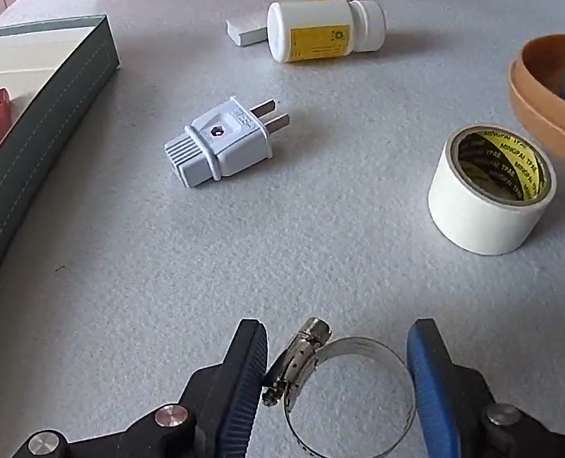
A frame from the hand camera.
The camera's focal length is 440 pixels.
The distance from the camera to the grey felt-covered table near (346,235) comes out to 0.172 metres.
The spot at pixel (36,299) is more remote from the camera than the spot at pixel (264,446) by 0.031 metres.
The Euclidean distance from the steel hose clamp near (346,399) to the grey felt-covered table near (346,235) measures 0.065 metres.
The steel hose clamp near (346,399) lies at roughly 0.134 metres from the camera.
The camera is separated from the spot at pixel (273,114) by 0.215 metres.
